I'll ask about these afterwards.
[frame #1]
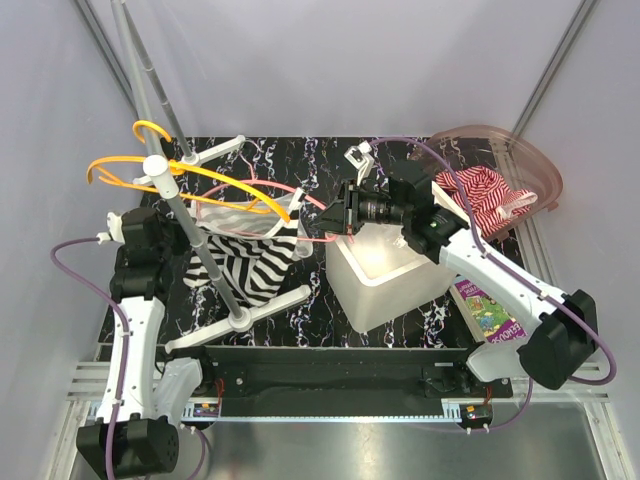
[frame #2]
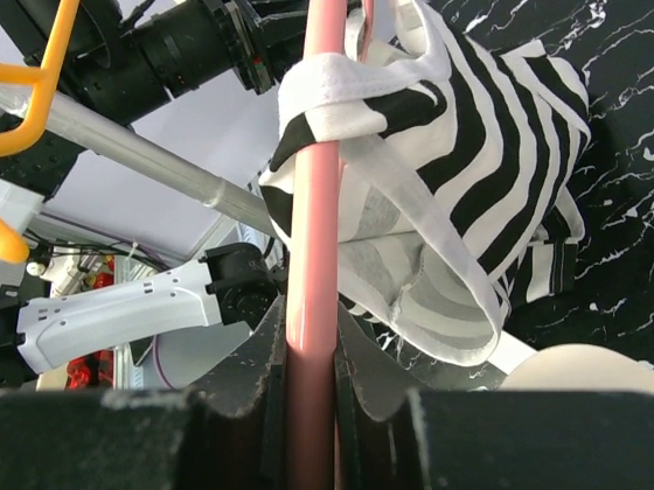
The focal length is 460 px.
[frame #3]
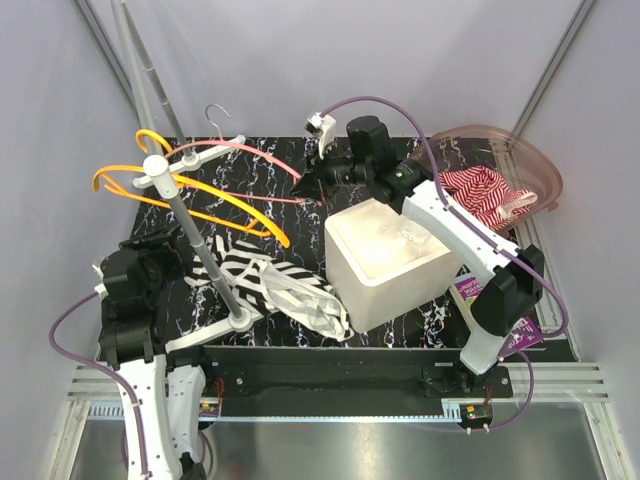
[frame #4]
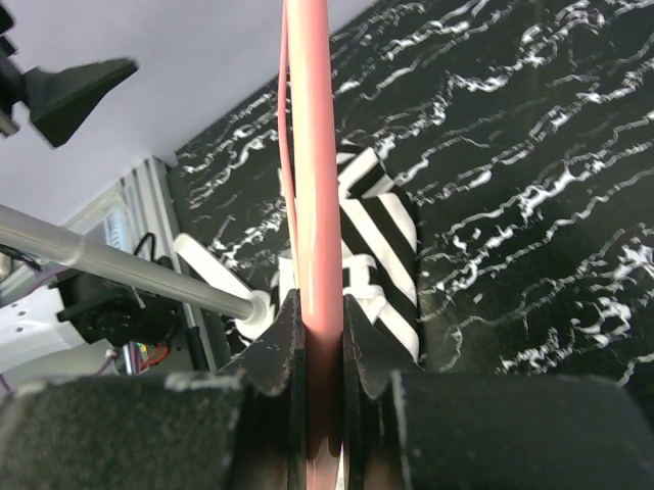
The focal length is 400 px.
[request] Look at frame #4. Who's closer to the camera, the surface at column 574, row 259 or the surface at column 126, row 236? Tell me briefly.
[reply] That's the surface at column 574, row 259.
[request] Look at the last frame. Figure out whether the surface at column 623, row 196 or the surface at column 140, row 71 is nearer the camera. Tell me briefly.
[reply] It's the surface at column 623, row 196.
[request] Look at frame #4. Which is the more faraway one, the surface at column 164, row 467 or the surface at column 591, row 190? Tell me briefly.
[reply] I'd go with the surface at column 591, row 190.
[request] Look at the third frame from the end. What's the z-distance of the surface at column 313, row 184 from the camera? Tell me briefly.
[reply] Roughly 114 millimetres from the viewpoint.
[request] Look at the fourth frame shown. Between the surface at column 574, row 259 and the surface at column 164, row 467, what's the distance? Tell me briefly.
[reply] Best guess: 423 millimetres.
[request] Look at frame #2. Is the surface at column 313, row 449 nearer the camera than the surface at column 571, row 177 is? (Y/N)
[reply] Y.
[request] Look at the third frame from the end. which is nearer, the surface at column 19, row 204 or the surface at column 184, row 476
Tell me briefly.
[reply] The surface at column 184, row 476 is closer to the camera.
